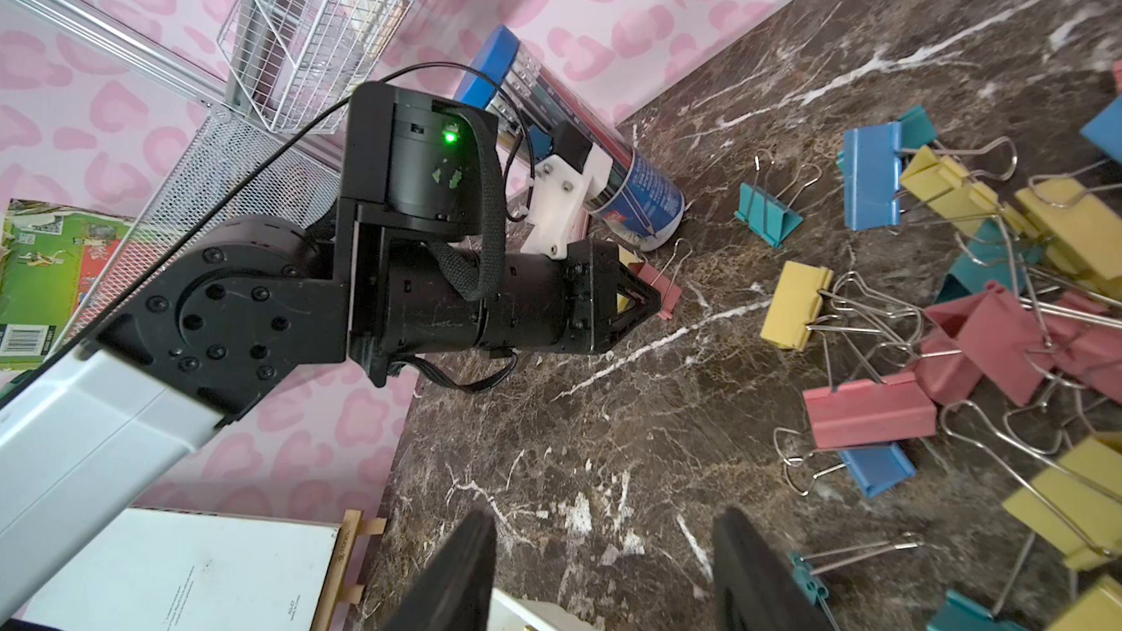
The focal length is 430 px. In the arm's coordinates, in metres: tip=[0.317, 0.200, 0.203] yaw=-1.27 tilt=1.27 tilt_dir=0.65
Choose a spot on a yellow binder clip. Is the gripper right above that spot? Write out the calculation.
Yellow binder clip: pixel (1098, 618)
Where the gripper would land: (899, 595)
Error right in the image: about 0.064 m
Error up in the image: about -0.009 m
Image right, in the arm's axes = (cos(yaw), sin(yaw)) = (cos(-1.27), sin(-1.27)) = (0.296, -0.955)
Image up, in the arm's axes = (-sin(yaw), cos(yaw)) = (0.955, 0.296)
Move = error right * image right + error up * image up = 0.064 * (0.296, -0.955) + (-0.009) * (0.955, 0.296) = (0.010, -0.064) m
Target = tip + move = (0.317, 0.200) + (0.010, -0.064) = (0.327, 0.136) m
Distance to move = sqrt(0.010^2 + (-0.064)^2) = 0.065 m
Lined up (within 0.02 m)? 0.065 >= 0.02, so no
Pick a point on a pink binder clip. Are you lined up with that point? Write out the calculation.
Pink binder clip: pixel (992, 327)
Where the gripper would land: (899, 595)
Error right in the image: about 0.080 m
Error up in the image: about 0.075 m
Image right, in the arm's axes = (cos(yaw), sin(yaw)) = (cos(-1.27), sin(-1.27)) = (0.296, -0.955)
Image up, in the arm's axes = (-sin(yaw), cos(yaw)) = (0.955, 0.296)
Move = error right * image right + error up * image up = 0.080 * (0.296, -0.955) + 0.075 * (0.955, 0.296) = (0.095, -0.054) m
Target = tip + move = (0.317, 0.200) + (0.095, -0.054) = (0.412, 0.146) m
Distance to move = sqrt(0.095^2 + (-0.054)^2) = 0.109 m
Lined up (within 0.02 m)? 0.109 >= 0.02, so no
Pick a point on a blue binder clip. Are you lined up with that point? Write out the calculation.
Blue binder clip: pixel (872, 164)
Where the gripper would land: (899, 595)
Error right in the image: about 0.072 m, after correcting for the viewing angle (in raw pixels, the point is left of the landing spot)
Error up in the image: about 0.174 m
Image right, in the arm's axes = (cos(yaw), sin(yaw)) = (cos(-1.27), sin(-1.27)) = (0.296, -0.955)
Image up, in the arm's axes = (-sin(yaw), cos(yaw)) = (0.955, 0.296)
Move = error right * image right + error up * image up = 0.072 * (0.296, -0.955) + 0.174 * (0.955, 0.296) = (0.187, -0.017) m
Target = tip + move = (0.317, 0.200) + (0.187, -0.017) = (0.504, 0.183) m
Distance to move = sqrt(0.187^2 + (-0.017)^2) = 0.188 m
Lined up (within 0.02 m)? 0.188 >= 0.02, so no
